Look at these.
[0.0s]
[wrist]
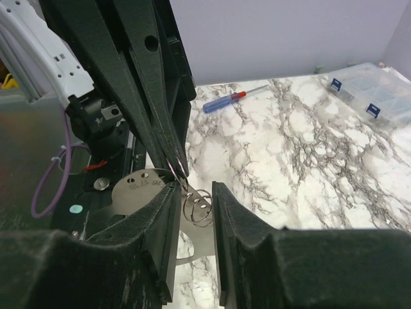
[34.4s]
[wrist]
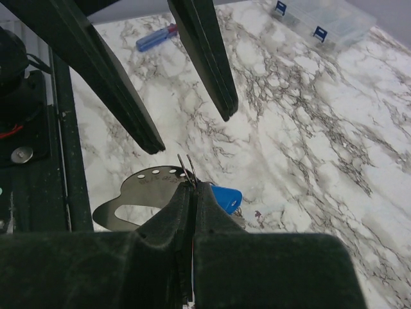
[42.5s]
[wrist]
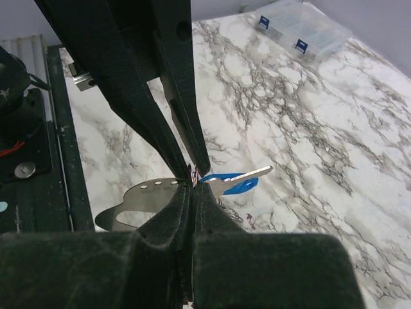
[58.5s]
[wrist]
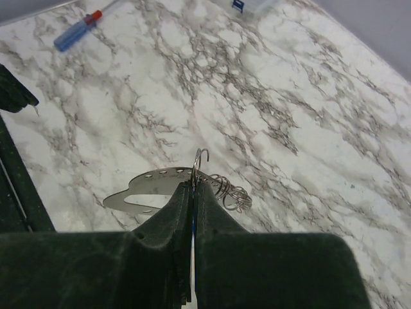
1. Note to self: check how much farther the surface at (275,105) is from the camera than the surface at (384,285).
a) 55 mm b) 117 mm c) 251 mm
b) 117 mm
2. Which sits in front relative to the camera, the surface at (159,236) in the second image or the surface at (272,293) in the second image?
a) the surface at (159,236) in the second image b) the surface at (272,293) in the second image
b) the surface at (272,293) in the second image
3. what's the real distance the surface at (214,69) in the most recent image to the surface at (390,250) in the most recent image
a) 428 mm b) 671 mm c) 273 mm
a) 428 mm
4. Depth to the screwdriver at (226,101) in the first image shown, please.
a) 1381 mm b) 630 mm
b) 630 mm
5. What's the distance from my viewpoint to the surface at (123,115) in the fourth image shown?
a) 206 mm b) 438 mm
b) 438 mm
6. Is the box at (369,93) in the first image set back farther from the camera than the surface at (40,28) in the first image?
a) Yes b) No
a) Yes
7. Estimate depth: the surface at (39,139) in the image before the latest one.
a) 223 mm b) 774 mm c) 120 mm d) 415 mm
d) 415 mm
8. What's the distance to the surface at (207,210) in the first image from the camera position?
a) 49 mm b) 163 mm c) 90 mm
b) 163 mm
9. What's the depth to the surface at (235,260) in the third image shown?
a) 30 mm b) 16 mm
a) 30 mm
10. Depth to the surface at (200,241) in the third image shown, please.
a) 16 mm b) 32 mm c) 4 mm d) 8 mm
b) 32 mm
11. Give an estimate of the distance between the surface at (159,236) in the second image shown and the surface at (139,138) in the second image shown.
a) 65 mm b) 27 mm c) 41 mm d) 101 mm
c) 41 mm
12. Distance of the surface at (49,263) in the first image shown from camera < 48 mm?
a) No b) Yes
b) Yes
